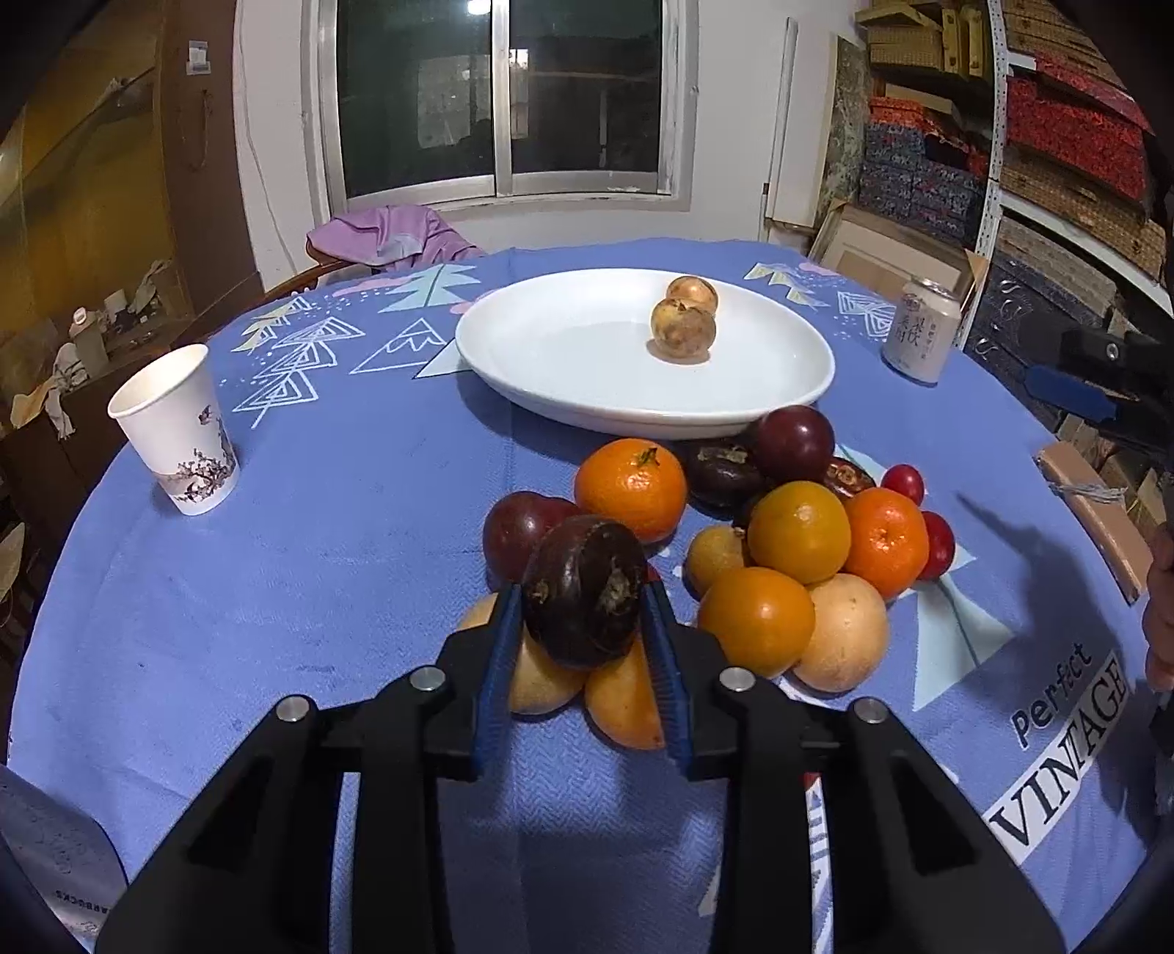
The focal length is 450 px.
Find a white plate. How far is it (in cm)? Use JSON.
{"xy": [573, 368], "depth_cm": 29.2}
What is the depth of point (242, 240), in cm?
89.5
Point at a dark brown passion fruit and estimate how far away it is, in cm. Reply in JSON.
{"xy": [585, 591], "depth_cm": 10.6}
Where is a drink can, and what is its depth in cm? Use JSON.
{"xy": [921, 331], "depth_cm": 29.4}
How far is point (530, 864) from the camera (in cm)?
9.8
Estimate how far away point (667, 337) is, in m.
0.286
